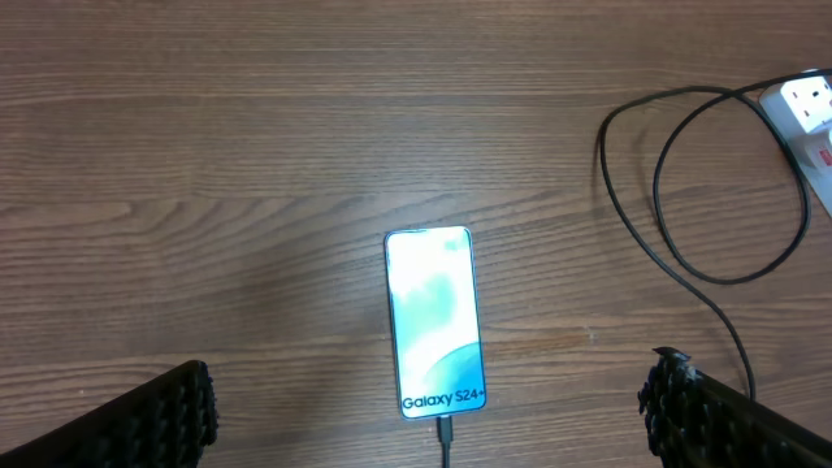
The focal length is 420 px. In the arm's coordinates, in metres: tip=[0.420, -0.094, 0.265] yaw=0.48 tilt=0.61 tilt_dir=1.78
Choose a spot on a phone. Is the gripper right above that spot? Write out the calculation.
Phone: pixel (432, 284)
Where the gripper would land: (356, 313)
Error right in the image ≈ 0.063 m
Error up in the image ≈ 0.026 m
Image right, in the arm's axes = (cos(yaw), sin(yaw)) = (cos(0.48), sin(0.48)) = (0.887, 0.462)
Image up, in the arm's axes = (-sin(yaw), cos(yaw)) = (-0.462, 0.887)
Move = error right × image right + error up × image up = 0.063 × (0.887, 0.462) + 0.026 × (-0.462, 0.887) = (0.044, 0.052) m
Goal = tip + move = (0.420, -0.094) + (0.044, 0.052) = (0.464, -0.042) m
Length of the move = √(0.044² + 0.052²) = 0.068 m
Lined up (within 0.02 m)? 0.068 ≥ 0.02, so no
